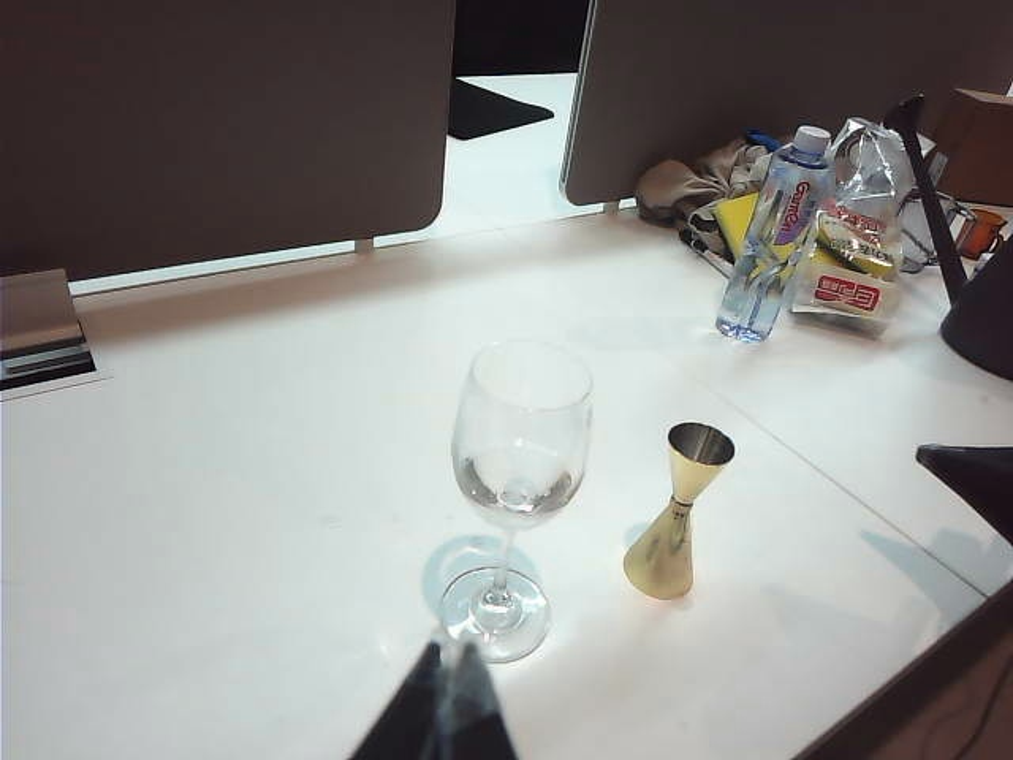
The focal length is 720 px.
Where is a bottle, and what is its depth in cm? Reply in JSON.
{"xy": [800, 181], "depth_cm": 71.8}
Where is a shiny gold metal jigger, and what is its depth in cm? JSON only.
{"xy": [659, 561], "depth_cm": 51.6}
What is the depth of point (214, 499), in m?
0.546
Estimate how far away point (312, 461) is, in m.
0.590
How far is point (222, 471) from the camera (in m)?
0.570
